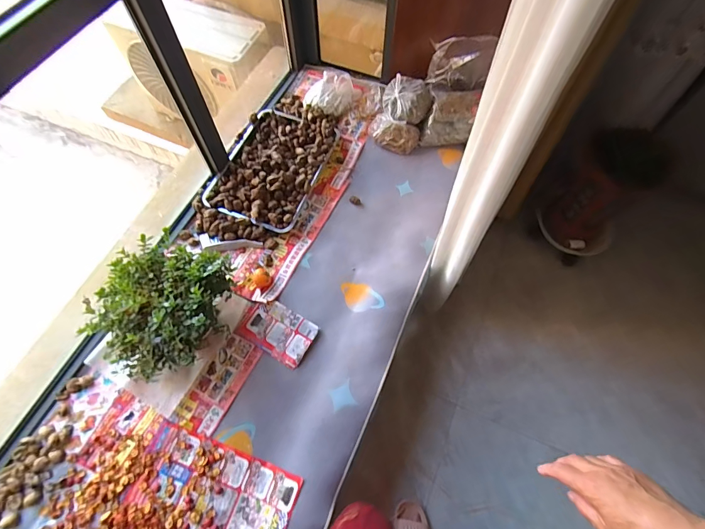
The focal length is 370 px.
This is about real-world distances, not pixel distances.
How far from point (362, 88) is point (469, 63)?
448mm

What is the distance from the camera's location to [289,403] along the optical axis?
3.398ft

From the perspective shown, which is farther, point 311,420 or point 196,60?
point 196,60

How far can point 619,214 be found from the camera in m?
1.593

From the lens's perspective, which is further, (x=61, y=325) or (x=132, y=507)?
(x=61, y=325)

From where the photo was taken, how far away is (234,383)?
105.9cm

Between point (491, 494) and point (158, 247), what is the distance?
1.303 metres

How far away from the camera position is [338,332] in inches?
44.13

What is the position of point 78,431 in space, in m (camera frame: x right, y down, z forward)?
(-0.741, 0.454, 0.994)

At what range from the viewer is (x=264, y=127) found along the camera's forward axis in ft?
4.812

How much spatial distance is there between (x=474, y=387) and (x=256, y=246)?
93.0 centimetres

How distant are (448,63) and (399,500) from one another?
1.509m

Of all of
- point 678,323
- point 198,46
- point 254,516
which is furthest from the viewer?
point 198,46

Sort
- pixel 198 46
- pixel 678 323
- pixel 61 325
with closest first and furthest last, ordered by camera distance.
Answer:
pixel 61 325
pixel 678 323
pixel 198 46

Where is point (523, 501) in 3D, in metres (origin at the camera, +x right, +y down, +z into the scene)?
(0.553, 0.766, 1.185)

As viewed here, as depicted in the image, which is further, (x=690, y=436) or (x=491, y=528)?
(x=690, y=436)

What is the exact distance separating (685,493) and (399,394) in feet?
3.221

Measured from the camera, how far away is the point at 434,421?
4.249 feet

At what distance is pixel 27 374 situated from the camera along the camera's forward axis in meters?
1.065

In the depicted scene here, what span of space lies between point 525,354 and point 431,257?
582 millimetres

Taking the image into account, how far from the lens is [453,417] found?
130.1 cm

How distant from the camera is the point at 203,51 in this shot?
200.4 centimetres

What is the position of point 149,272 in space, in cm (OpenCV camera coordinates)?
(-55.7, 2.2, 100.8)
